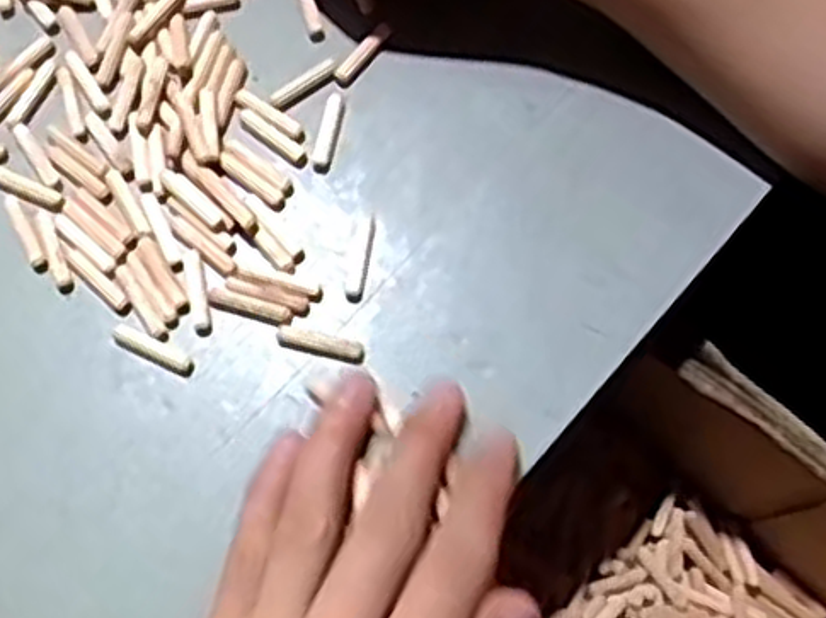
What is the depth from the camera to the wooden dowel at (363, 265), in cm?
36.5
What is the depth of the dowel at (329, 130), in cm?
38.2
